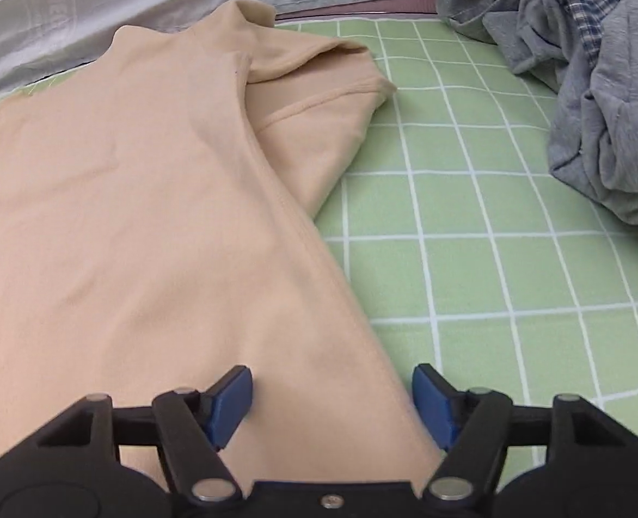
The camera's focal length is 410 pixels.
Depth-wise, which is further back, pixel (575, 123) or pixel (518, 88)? Pixel (518, 88)
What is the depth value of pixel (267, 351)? 15.3 centimeters
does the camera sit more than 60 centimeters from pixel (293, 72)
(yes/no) No
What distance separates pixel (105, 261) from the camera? 20.6 centimeters
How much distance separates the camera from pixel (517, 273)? 18.4 centimeters
